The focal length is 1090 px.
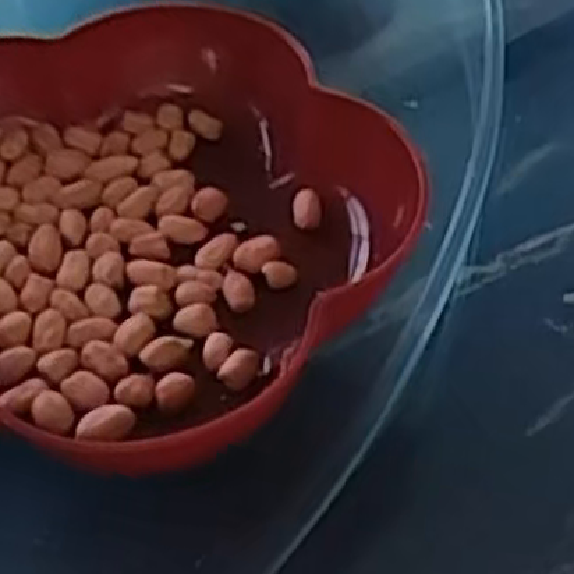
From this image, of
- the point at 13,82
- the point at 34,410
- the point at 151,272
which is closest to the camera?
the point at 34,410

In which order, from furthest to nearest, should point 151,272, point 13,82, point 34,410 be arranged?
point 13,82
point 151,272
point 34,410

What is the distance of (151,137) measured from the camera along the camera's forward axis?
1.270 feet

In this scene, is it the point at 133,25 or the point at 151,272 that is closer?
the point at 151,272

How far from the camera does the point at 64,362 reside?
317 millimetres

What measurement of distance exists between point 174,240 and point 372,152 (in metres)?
0.07

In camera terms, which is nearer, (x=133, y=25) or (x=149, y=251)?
(x=149, y=251)

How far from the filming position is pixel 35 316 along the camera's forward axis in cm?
33.2

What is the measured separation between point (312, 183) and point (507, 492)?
11.9 centimetres

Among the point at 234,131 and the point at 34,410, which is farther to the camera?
the point at 234,131

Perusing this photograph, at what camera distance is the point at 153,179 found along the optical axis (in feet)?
1.22

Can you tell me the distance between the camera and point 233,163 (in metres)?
0.39

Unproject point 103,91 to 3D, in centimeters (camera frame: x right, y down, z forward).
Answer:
(-6.4, -6.8, 39.3)

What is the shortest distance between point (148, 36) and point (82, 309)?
110 millimetres

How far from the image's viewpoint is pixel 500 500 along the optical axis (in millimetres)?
343

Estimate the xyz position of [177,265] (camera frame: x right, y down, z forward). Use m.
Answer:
(-0.035, -0.007, 0.353)

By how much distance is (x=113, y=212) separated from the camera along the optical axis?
1.184 feet

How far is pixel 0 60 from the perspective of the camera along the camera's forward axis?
1.254 feet

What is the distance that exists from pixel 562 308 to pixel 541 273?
0.063 ft

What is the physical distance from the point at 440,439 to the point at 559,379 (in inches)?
1.89

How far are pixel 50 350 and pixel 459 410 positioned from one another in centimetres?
13.6

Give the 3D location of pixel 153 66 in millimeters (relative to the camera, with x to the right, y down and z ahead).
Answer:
(-46, -76, 390)

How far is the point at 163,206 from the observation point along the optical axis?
361 millimetres
